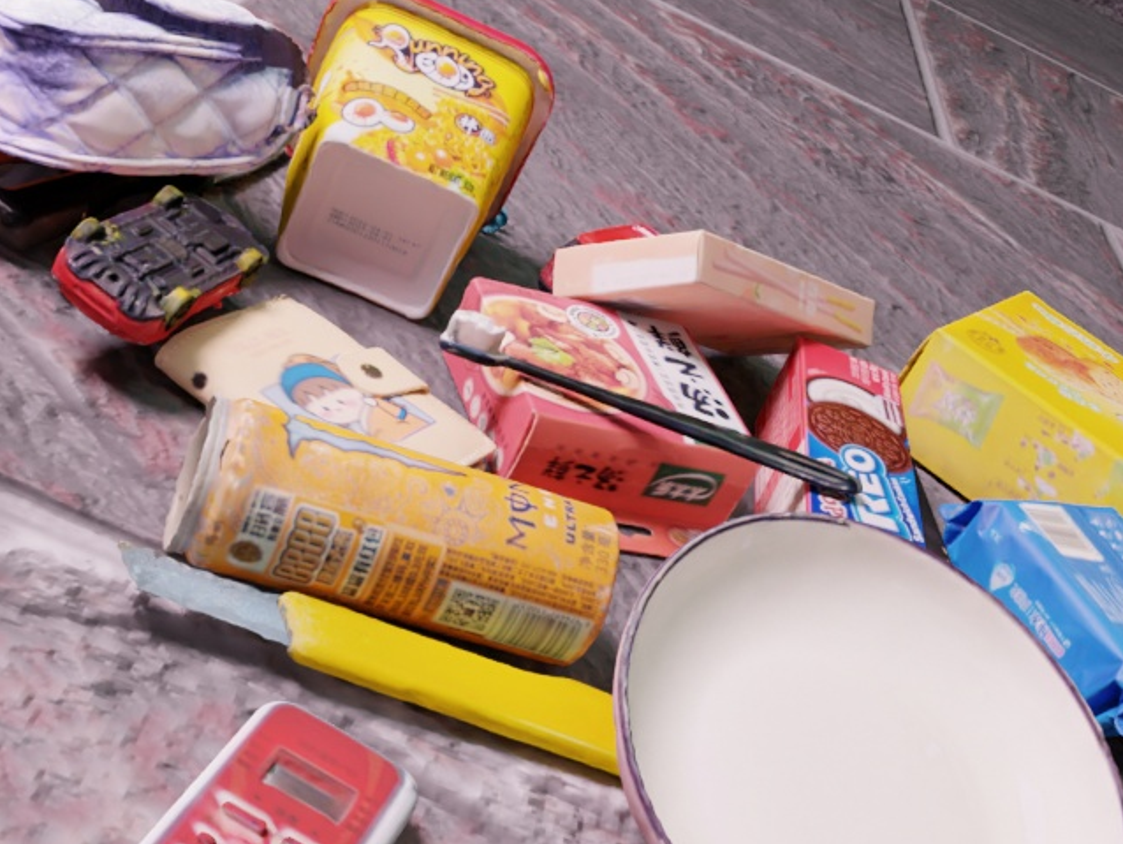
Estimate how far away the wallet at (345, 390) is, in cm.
63.1
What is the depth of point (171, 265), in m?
0.606
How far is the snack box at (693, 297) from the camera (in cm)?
77.9
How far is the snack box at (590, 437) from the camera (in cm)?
69.4
